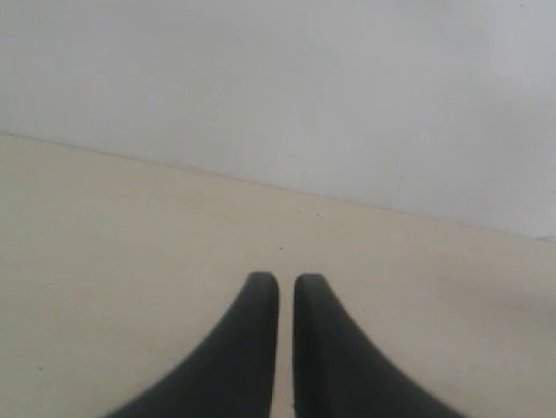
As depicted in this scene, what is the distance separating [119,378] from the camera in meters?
0.373

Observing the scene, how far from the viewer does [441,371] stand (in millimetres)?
436

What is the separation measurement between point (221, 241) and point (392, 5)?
282 millimetres

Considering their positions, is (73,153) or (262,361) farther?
(73,153)

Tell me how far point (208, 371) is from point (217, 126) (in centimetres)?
56.4

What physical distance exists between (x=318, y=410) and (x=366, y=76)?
55.6cm

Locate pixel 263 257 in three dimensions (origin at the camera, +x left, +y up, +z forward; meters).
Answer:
(0.013, -0.044, 0.527)

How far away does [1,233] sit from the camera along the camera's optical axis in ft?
1.596

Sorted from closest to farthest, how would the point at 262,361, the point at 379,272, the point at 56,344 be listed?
1. the point at 262,361
2. the point at 56,344
3. the point at 379,272

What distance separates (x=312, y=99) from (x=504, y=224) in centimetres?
28.1

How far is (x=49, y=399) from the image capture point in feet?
1.145

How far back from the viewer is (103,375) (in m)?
0.372

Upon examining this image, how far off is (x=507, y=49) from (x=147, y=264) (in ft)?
1.342

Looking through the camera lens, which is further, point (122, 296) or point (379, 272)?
point (379, 272)

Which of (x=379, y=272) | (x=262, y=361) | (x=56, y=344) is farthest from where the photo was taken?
(x=379, y=272)

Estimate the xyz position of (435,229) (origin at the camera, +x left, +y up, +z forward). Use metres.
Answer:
(-0.178, -0.023, 0.647)

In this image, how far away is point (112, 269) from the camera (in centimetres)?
47.1

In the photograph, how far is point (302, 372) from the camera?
9.1 cm

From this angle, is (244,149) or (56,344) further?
(244,149)

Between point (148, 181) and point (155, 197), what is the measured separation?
0.036 m

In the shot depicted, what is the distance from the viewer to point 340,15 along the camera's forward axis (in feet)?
1.839

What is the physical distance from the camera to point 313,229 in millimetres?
592

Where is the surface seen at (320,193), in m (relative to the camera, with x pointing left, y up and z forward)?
(-0.050, 0.018, 0.666)
